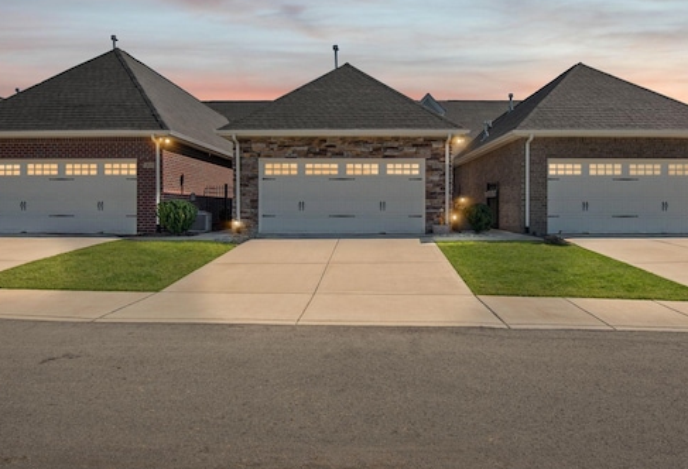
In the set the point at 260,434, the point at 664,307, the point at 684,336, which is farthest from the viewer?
the point at 664,307

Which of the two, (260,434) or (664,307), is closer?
(260,434)

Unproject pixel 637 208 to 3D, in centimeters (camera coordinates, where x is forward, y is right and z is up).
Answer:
(1954, 996, 89)

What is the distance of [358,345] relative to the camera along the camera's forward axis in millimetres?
6956

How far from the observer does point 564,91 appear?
21566 millimetres

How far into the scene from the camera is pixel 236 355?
6540 millimetres

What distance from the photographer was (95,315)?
8.74 m

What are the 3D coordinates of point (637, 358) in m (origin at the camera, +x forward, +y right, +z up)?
(6.33, 3.19, -1.34)

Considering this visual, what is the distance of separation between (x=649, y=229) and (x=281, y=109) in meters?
13.3

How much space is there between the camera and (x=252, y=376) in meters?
5.75

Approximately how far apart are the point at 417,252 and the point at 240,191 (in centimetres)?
723

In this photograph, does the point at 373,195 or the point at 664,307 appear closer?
the point at 664,307

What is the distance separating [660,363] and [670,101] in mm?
18473

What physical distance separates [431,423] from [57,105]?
20.7m

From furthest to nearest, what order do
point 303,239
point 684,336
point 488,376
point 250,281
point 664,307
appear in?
point 303,239
point 250,281
point 664,307
point 684,336
point 488,376

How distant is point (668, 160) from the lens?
64.2 feet

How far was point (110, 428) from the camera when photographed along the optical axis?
14.7 feet

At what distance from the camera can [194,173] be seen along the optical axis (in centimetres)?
2279

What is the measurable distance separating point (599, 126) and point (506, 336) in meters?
14.4

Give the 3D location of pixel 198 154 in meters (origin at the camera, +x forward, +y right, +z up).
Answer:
(23.45, -5.78, 3.19)

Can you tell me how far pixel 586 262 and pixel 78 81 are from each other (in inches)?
756

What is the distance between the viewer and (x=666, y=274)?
12.3 m

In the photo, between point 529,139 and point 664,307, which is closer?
point 664,307
